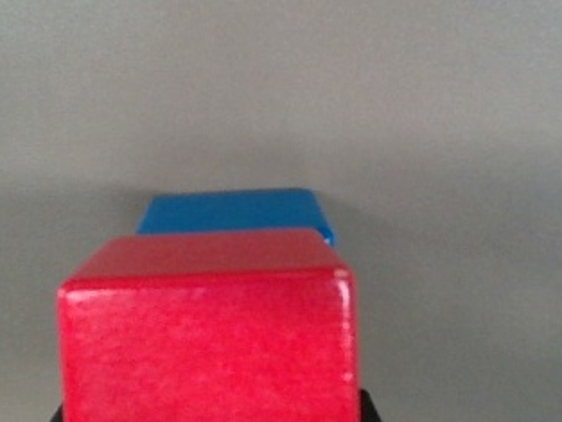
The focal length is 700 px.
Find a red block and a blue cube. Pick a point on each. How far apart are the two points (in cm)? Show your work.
Red block: at (210, 343), depth ~ 11.7 cm
Blue cube: at (230, 209), depth ~ 19.5 cm
Difference in the image plane ~ 1.9 cm
Depth difference = 19.5 - 11.7 = 7.8 cm
Distance = sqrt(difference in the image plane**2 + depth difference**2) = sqrt(1.9**2 + 7.8**2) = 8.0 cm
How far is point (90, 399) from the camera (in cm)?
11.7
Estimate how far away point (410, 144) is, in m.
0.213
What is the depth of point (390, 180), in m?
0.215
